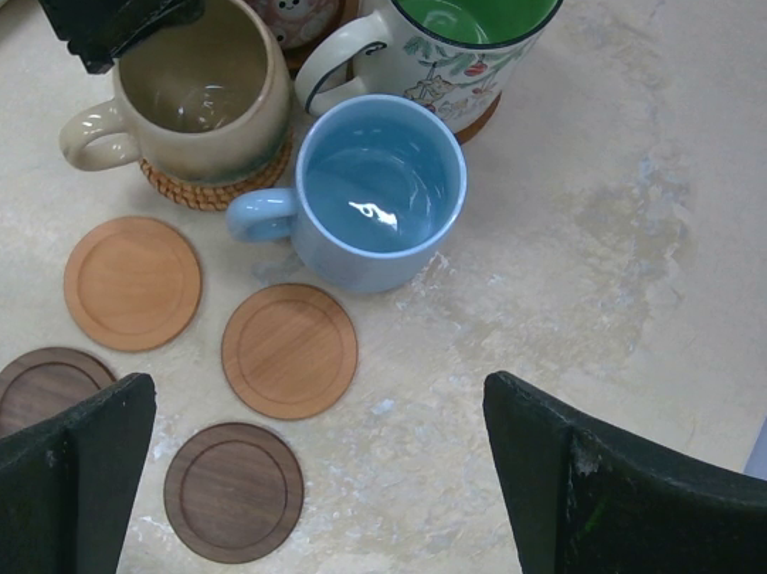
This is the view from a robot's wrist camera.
Measured left/right from the fingertips, the green mug at pixel (434, 40) sits 5.6cm right.
The blue mug at pixel (374, 201) is located 25.1cm from the end effector's fingertips.
The tan mug at pixel (202, 104) is positioned to the gripper's left.
